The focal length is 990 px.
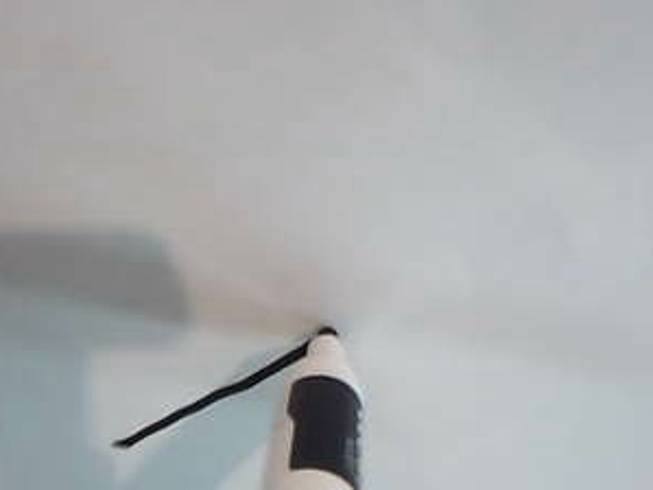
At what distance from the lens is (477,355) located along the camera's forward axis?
182 mm

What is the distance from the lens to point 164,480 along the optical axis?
0.778ft

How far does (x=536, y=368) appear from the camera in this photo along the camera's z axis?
6.96 inches

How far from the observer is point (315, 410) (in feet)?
0.490

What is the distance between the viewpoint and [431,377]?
0.616 feet

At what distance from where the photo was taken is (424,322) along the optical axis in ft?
0.606

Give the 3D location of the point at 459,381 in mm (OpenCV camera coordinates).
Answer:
(25, 26, 185)

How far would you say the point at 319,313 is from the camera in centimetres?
19.6

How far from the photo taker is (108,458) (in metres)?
0.244

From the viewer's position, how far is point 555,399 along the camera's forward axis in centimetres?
17.7
